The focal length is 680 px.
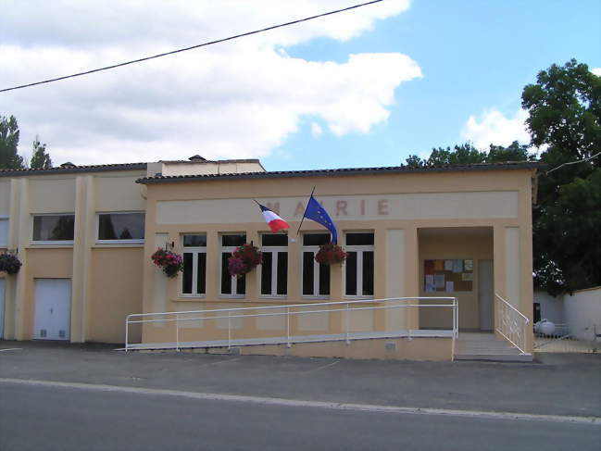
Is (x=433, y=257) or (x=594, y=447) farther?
(x=433, y=257)

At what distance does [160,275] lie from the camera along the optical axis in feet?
62.3

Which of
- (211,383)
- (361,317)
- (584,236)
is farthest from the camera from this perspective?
(584,236)

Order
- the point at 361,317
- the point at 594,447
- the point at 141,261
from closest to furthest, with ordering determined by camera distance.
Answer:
the point at 594,447 < the point at 361,317 < the point at 141,261

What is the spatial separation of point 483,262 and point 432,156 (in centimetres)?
2805

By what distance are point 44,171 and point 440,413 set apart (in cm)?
1658

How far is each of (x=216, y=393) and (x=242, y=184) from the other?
817 centimetres

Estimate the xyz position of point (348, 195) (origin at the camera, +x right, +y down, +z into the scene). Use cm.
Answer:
(125, -77, 1756)

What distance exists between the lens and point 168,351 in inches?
715

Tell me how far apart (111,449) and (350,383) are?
19.5 feet

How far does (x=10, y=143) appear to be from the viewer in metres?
51.8

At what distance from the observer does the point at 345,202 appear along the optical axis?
57.6 feet

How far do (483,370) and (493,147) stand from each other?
90.6 ft

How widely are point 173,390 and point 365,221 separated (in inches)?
294

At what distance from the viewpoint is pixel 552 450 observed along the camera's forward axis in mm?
7154

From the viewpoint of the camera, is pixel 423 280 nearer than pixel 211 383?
No

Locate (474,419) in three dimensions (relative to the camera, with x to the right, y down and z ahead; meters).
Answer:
(2.31, 2.59, 9.02)

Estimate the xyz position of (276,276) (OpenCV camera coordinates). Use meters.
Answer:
(-0.64, 1.36, 18.12)

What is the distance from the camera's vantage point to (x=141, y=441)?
737 cm

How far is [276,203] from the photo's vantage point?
1819 cm

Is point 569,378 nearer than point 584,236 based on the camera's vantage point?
Yes

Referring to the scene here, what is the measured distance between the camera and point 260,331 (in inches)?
702

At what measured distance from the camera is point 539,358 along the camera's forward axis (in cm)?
1586
